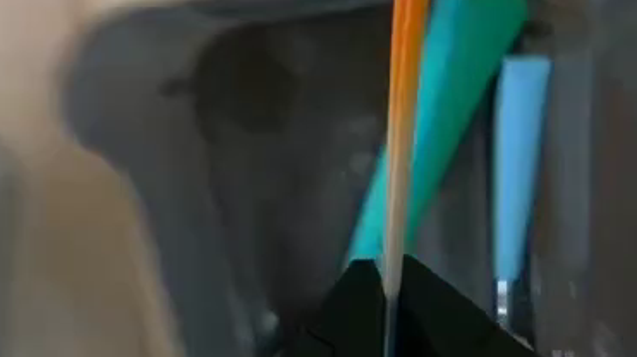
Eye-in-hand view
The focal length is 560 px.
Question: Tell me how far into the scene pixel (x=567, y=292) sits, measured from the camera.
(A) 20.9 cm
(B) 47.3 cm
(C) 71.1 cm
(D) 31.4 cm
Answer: A

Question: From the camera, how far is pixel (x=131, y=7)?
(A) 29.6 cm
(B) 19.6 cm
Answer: B

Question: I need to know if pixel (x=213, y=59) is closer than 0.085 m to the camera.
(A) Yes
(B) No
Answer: B

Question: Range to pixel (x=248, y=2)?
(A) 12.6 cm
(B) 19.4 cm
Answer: B

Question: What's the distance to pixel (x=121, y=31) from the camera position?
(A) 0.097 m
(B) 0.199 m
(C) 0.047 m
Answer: B

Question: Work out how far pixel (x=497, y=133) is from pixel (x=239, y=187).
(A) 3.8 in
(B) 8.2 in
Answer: A

